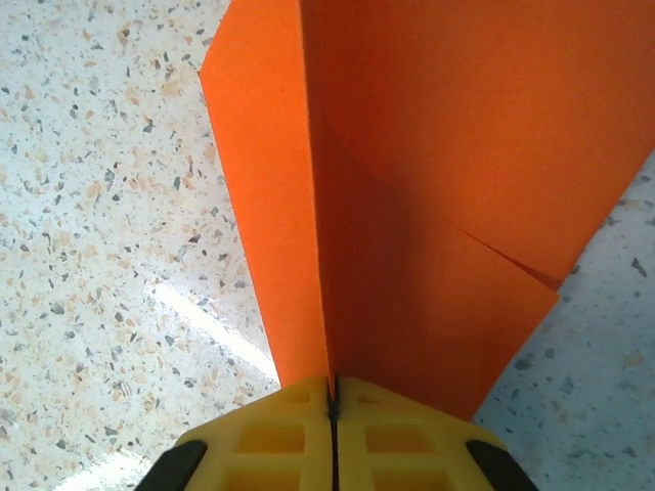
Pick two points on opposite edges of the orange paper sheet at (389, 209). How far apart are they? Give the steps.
Physical span ≈ 8.3 cm
Endpoints: (234, 209), (609, 209)
Span in pixels = 609 − 234 = 375 px
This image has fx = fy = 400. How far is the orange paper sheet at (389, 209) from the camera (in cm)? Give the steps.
Distance from the camera = focal length × physical span ÷ span in pixels = 400 × 8.3 ÷ 375 = 8.9 cm
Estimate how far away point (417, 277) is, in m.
0.090
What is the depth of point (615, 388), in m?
0.084
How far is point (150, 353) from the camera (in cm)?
10.8
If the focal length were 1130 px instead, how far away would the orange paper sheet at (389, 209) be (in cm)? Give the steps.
Distance from the camera = focal length × physical span ÷ span in pixels = 1130 × 8.3 ÷ 375 = 25.0 cm
